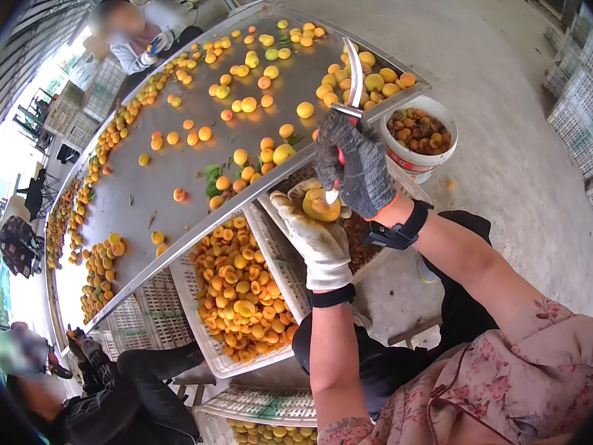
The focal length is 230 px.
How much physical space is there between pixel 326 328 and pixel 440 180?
0.78 meters

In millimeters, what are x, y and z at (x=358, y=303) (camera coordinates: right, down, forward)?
(219, 292, 763)

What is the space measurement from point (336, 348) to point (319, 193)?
221mm

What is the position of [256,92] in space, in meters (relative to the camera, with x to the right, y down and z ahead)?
(-0.138, -0.427, 0.659)

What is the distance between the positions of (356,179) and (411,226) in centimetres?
9.2

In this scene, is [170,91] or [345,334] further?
[170,91]

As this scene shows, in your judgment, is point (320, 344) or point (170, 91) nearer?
point (320, 344)

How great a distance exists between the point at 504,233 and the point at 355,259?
0.65 metres

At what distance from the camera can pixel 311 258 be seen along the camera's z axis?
0.940 feet

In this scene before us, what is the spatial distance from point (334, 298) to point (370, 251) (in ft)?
1.57

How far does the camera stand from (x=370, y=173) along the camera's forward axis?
21.6 cm

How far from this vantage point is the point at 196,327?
2.006 feet

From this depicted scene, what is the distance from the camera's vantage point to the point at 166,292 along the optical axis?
85.4 centimetres

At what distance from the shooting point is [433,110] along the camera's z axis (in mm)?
615

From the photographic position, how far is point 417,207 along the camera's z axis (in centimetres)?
23.6

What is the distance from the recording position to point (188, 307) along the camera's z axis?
633 mm

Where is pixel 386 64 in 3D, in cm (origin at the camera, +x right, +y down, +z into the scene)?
(23.6, -42.0, 46.7)

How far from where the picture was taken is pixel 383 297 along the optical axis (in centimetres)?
73.1

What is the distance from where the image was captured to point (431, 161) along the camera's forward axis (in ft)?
1.90

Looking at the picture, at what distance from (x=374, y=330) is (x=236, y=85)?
988mm
